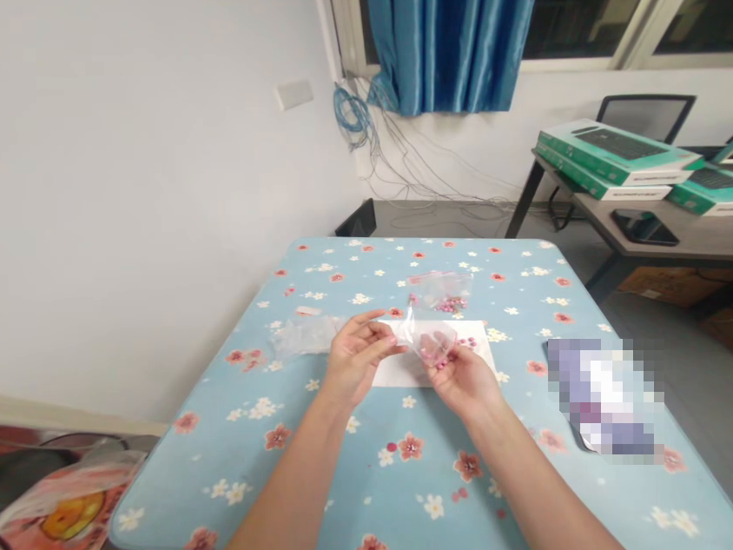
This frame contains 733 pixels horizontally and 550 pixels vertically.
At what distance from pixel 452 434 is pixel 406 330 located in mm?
170

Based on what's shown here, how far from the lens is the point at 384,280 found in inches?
21.09

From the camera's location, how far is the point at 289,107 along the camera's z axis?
40.24 inches

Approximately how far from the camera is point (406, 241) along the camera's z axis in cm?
63.2

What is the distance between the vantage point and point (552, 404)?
0.328m

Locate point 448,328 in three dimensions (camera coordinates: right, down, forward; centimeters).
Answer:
(11.0, 9.5, 36.4)

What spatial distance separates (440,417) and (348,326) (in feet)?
0.606

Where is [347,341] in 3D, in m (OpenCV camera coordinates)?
(-0.020, 0.100, 0.322)

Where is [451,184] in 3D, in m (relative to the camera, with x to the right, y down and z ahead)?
(0.653, -0.926, 2.016)

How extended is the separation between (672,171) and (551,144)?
0.410 metres

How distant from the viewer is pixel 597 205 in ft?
1.901

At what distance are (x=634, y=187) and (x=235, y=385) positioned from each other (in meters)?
0.929

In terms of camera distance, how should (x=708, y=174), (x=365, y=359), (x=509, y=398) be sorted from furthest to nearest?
(x=708, y=174), (x=509, y=398), (x=365, y=359)

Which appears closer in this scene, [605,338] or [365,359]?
[365,359]

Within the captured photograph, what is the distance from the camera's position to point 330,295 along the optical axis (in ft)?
1.724

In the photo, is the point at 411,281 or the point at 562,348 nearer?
the point at 562,348

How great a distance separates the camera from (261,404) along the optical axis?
1.261 feet

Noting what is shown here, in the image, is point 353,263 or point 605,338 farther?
point 353,263

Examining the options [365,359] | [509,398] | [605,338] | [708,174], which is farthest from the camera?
[708,174]

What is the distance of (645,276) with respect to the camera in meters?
1.093

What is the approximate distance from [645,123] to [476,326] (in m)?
2.018

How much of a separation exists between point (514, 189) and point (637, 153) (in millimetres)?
1577

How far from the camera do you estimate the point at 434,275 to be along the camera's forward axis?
517mm
